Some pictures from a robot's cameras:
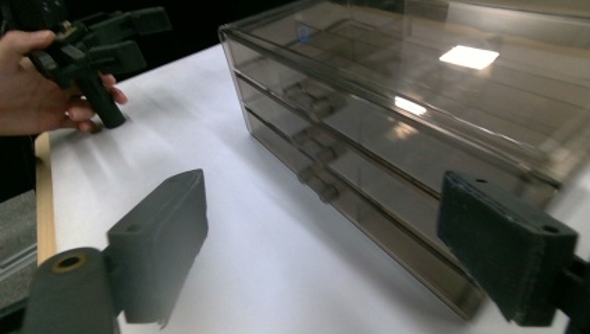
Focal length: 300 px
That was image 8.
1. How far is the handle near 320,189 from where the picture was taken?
22.0 cm
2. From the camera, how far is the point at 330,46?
29.3 cm
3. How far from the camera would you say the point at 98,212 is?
26.1 cm
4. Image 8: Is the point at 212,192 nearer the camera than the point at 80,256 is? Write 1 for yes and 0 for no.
0
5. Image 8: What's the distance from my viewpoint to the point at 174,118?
35.8 cm
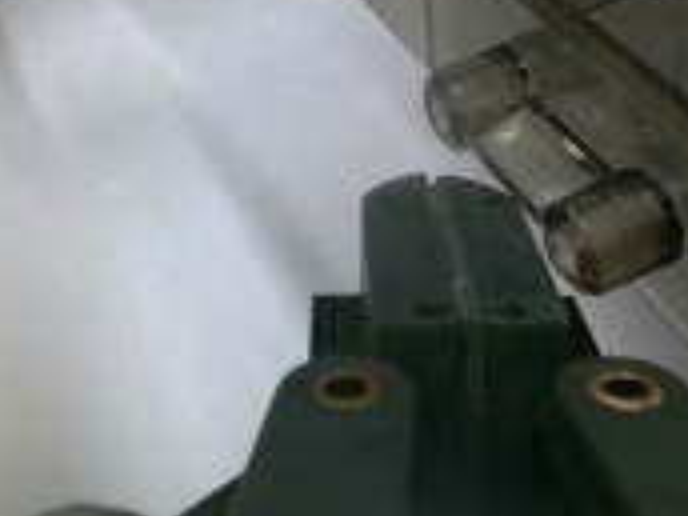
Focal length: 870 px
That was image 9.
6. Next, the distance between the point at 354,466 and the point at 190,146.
18.9 cm
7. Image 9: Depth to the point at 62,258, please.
22.1 cm
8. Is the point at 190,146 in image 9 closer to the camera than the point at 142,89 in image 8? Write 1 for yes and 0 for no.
1
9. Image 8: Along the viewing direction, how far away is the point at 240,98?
27.5 cm
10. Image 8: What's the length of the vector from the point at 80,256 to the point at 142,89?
42.8 cm
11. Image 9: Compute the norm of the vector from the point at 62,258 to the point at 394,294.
15.6 cm
